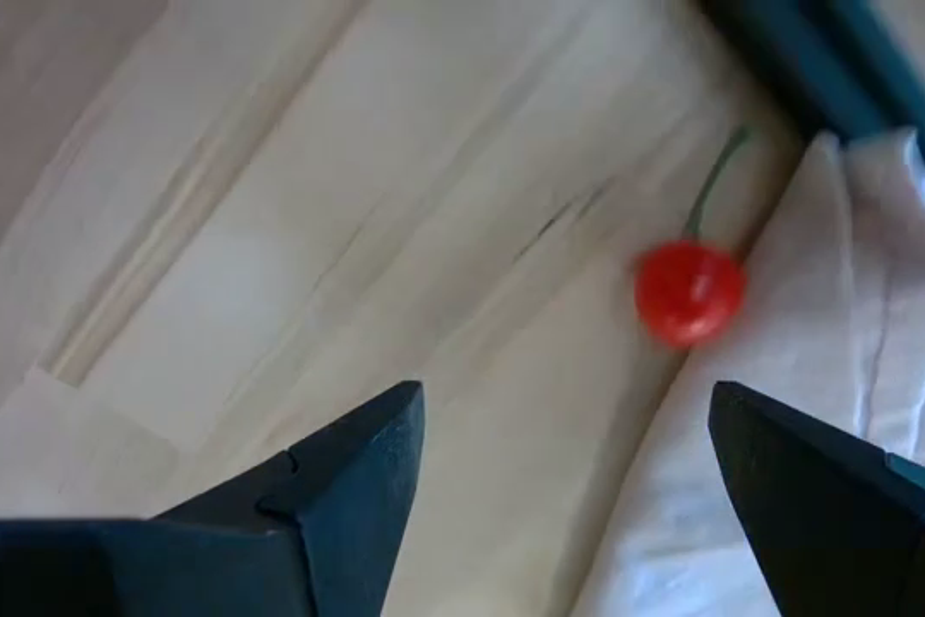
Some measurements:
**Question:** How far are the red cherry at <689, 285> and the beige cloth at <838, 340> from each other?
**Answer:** Best guess: 1.4 inches.

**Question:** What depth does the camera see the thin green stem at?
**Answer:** 5.5 inches or so.

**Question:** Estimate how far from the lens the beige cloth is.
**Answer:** Somewhere near 5.0 inches.

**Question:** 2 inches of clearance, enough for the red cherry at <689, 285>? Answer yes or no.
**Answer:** Yes.

